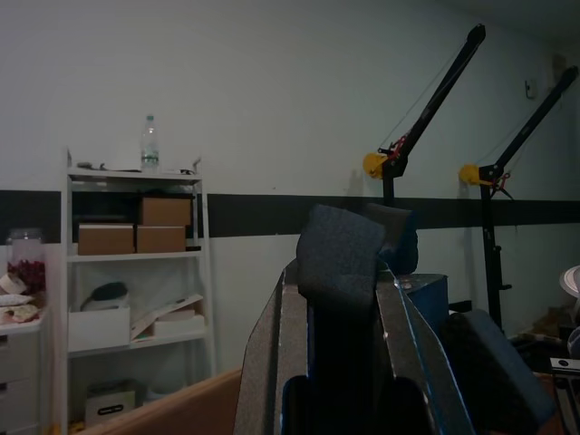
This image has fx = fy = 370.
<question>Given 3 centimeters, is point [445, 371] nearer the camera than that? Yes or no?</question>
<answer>no</answer>
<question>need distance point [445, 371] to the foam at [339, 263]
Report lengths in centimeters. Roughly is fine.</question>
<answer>Looks like 3 centimeters.</answer>
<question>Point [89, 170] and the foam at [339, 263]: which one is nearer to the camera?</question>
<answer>The foam at [339, 263] is closer to the camera.</answer>
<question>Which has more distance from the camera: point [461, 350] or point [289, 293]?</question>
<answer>It would be point [461, 350].</answer>
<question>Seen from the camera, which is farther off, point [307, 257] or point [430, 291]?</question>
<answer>Point [430, 291] is further.</answer>
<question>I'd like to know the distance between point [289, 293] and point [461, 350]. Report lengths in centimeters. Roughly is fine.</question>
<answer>roughly 7 centimeters</answer>
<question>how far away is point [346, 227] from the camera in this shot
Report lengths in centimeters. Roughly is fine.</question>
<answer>About 9 centimeters.</answer>
